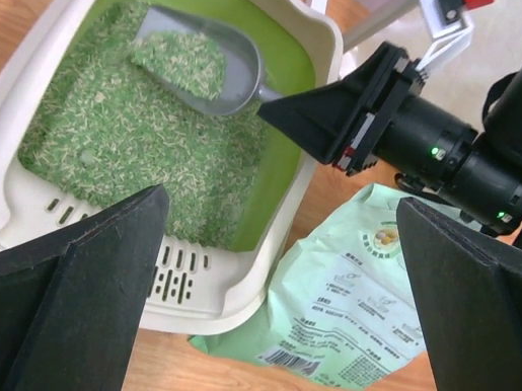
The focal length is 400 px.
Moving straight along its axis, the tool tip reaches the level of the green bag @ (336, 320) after 4 centimetres.
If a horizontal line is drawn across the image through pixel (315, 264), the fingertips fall above it.
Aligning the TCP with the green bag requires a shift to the right.
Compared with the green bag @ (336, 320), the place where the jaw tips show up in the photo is higher.
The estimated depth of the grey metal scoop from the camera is 36 centimetres.
